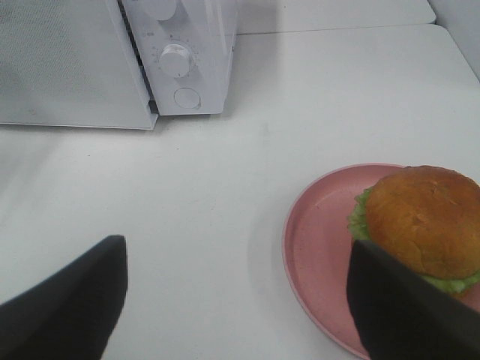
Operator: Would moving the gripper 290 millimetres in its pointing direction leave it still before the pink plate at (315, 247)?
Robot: no
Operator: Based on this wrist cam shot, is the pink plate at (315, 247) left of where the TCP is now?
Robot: no
